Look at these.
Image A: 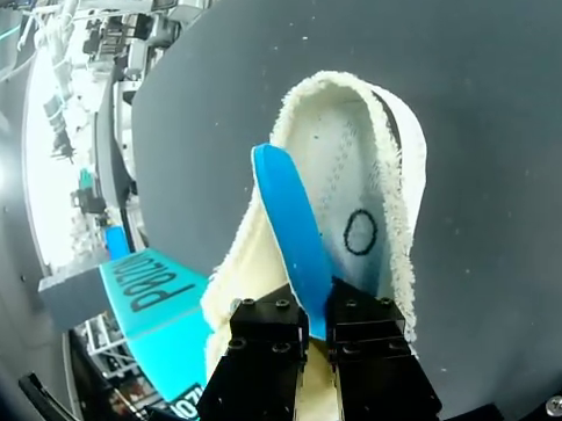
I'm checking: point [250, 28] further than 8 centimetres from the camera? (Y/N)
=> Y.
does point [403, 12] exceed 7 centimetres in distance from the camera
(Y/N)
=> Y.
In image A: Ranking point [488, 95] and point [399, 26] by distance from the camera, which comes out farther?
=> Point [399, 26].
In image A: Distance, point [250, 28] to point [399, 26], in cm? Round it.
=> 14 centimetres.
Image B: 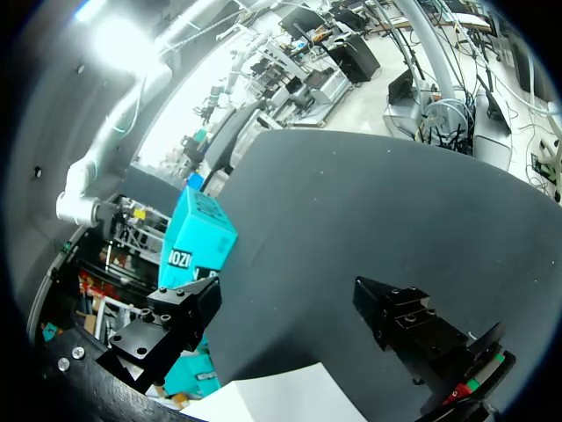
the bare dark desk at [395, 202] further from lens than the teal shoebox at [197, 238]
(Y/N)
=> N.
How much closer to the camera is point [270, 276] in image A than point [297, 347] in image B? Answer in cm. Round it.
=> 12 centimetres.
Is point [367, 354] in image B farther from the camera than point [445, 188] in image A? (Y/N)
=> Y.
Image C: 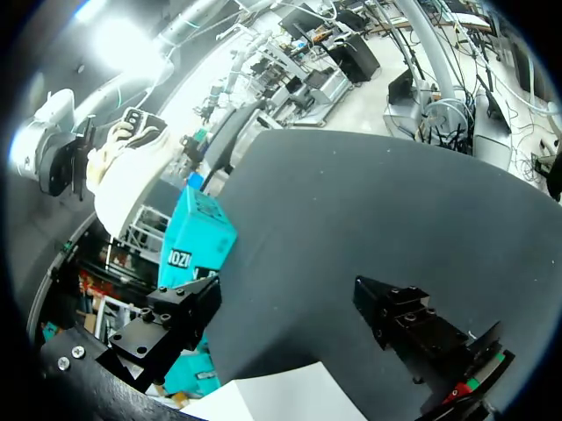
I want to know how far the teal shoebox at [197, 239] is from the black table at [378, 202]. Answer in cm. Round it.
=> 43 centimetres.
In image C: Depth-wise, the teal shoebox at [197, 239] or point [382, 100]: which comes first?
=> The teal shoebox at [197, 239].
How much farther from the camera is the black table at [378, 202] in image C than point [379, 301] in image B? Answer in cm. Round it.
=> 18 centimetres.
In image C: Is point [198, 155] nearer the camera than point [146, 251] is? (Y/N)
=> N.
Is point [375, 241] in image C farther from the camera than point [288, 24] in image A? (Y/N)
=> Y.
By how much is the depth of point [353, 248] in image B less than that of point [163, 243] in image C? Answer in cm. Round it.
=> 43 centimetres.
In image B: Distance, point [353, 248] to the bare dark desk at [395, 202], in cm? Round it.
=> 9 centimetres.
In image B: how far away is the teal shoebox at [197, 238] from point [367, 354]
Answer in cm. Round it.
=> 46 centimetres.
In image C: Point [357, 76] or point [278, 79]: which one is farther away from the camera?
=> Point [278, 79].
